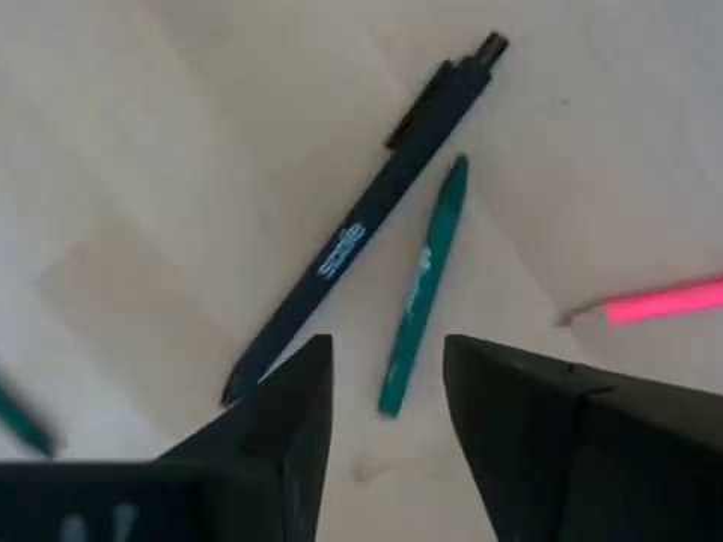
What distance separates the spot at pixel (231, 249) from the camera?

16.4 centimetres

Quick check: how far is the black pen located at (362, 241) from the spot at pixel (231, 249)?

4.5 centimetres

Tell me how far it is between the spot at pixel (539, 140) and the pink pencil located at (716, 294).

7.6 centimetres

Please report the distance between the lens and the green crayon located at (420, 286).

16.1 centimetres

